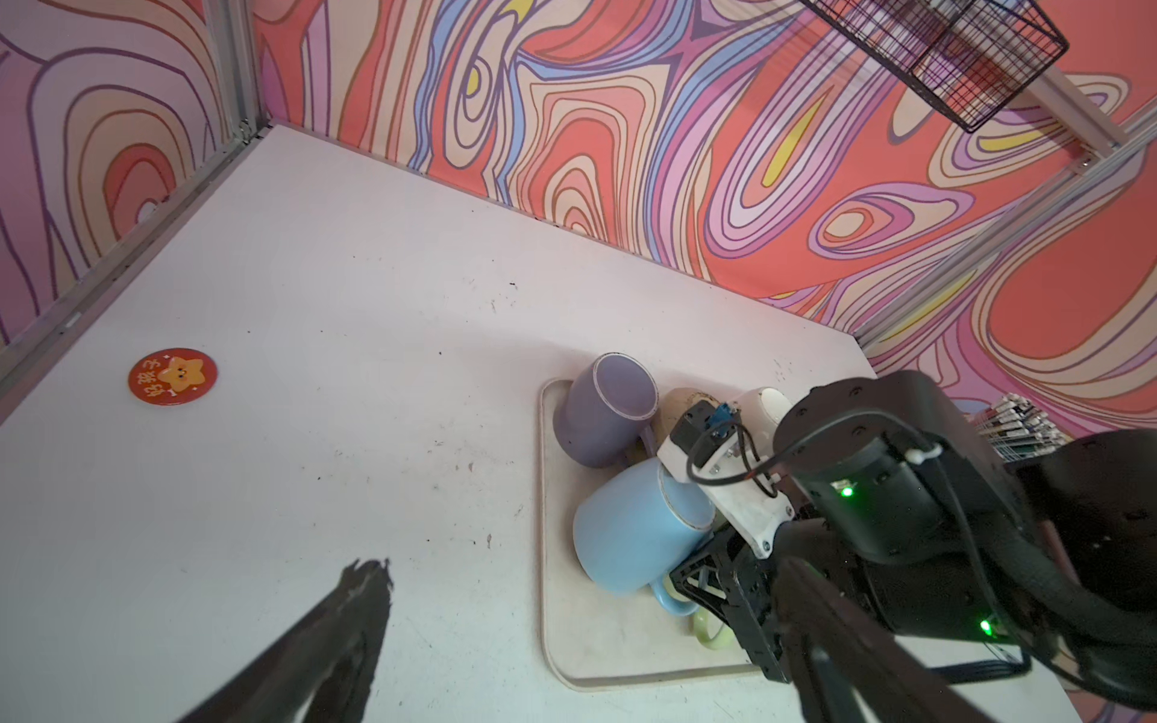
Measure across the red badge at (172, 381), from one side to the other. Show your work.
Real span ≈ 4.6 cm
Edge pixels: (172, 349), (172, 405)
Span in pixels = 405 - 349 = 56 px
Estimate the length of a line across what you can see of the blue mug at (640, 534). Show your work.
Real span ≈ 11.3 cm
Edge pixels: (629, 593), (655, 458)
Span in pixels = sqrt((655 - 629)^2 + (593 - 458)^2) = 137 px
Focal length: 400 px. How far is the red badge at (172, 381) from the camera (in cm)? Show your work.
Depth = focal length * real span / span in pixels = 400 * 4.6 / 56 = 32.9 cm
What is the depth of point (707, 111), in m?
0.595
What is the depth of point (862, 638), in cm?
6.9
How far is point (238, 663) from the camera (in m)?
0.247
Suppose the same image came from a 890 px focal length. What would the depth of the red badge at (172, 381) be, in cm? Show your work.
Depth = focal length * real span / span in pixels = 890 * 4.6 / 56 = 73.1 cm
